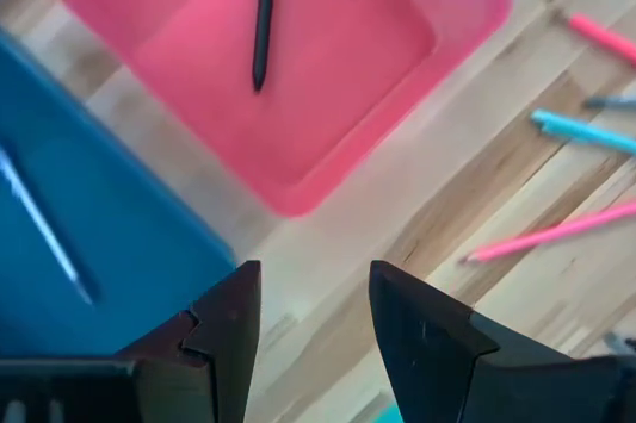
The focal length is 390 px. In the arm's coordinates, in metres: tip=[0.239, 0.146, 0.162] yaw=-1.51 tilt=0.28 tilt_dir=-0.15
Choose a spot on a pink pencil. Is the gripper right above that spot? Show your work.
Pink pencil: at (592, 222)
Spot straight below the gripper: (287, 220)
Offset right in the image ≈ 0.238 m
Offset up in the image ≈ -0.003 m
Image right, in the arm's axes = (cos(yaw), sin(yaw)) = (cos(-1.51), sin(-1.51)) = (0.061, -0.998)
Image up, in the arm's axes = (-sin(yaw), cos(yaw)) = (0.998, 0.061)
Move = offset right × image right + offset up × image up = 0.238 × (0.061, -0.998) + (-0.003) × (0.998, 0.061) = (0.012, -0.238) m
New position = tip + move = (0.239, 0.146) + (0.012, -0.238) = (0.251, -0.092) m
Length of the move = √(0.012² + (-0.238)²) = 0.238 m
Lined up (within 0.02 m)? 0.238 ≥ 0.02, so no
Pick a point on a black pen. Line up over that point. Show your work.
Black pen: at (261, 64)
Spot straight below the gripper: (287, 220)
Offset right in the image ≈ -0.018 m
Offset up in the image ≈ 0.110 m
Image right, in the arm's axes = (cos(yaw), sin(yaw)) = (cos(-1.51), sin(-1.51)) = (0.061, -0.998)
Image up, in the arm's axes = (-sin(yaw), cos(yaw)) = (0.998, 0.061)
Move = offset right × image right + offset up × image up = -0.018 × (0.061, -0.998) + 0.110 × (0.998, 0.061) = (0.109, 0.025) m
New position = tip + move = (0.239, 0.146) + (0.109, 0.025) = (0.348, 0.171) m
Length of the move = √(0.109² + 0.025²) = 0.112 m
Lined up already (within 0.02 m)? 0.112 ≥ 0.02, so no
